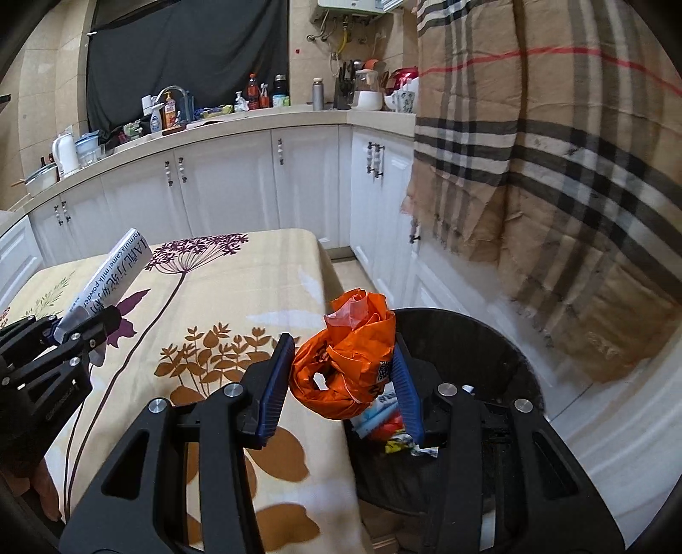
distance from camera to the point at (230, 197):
1075 millimeters
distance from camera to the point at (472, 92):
305 millimeters
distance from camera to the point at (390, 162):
767 millimeters
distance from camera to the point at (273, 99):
1337 millimeters
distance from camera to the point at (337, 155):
1096 millimeters
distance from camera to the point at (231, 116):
1278 millimeters
